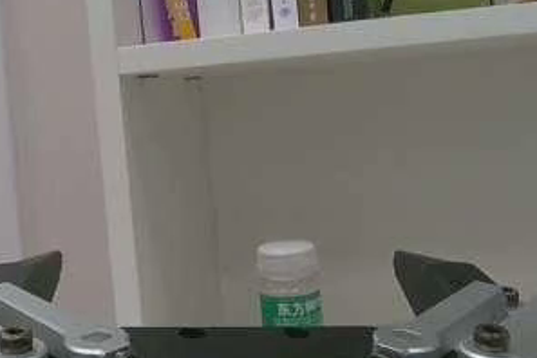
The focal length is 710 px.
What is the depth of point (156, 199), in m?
0.52
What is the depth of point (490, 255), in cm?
64.0
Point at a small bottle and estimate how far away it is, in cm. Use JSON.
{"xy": [288, 263], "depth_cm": 46.4}
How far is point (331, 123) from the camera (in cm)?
67.1
